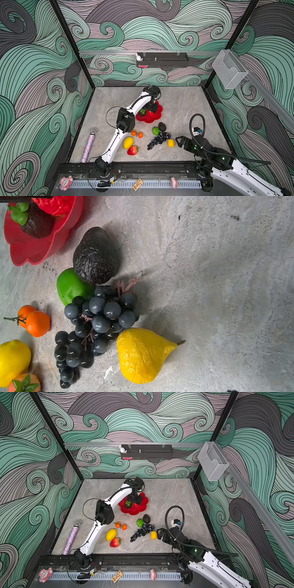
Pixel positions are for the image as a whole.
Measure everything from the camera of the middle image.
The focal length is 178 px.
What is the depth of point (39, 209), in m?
0.322
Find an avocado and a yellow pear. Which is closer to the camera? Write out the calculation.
Avocado: at (95, 255), depth: about 21.0 cm
Yellow pear: at (140, 356), depth: about 16.6 cm
Comparison: 16.6 < 21.0
Closer: yellow pear
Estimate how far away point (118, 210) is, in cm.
26.5
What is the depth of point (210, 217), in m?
0.188
